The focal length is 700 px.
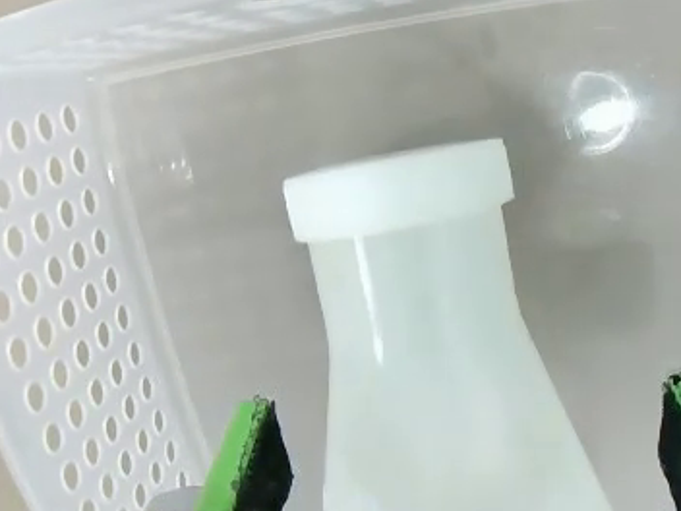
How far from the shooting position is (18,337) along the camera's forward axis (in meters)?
0.155

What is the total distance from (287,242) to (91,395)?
6.9 cm

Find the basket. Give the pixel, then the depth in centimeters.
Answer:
[635,260], 18.4 centimeters

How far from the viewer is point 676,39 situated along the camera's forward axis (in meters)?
0.162

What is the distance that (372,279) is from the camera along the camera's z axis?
141mm

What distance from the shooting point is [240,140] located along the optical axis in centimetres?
19.0

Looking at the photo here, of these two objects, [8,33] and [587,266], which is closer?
[8,33]

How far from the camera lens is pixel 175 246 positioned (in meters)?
0.203

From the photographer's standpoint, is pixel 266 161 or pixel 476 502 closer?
pixel 476 502

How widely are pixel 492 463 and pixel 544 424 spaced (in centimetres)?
1.5

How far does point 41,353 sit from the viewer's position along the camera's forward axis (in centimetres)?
16.2

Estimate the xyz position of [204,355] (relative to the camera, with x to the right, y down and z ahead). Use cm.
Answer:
(-4.3, 3.1, 21.4)

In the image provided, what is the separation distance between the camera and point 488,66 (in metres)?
0.173

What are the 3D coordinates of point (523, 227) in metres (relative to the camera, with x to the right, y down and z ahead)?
(0.049, -0.007, 0.185)

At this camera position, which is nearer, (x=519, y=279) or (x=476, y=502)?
(x=476, y=502)

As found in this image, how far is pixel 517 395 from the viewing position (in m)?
0.145

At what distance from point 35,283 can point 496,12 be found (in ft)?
0.440

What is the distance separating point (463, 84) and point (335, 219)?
6.1 centimetres
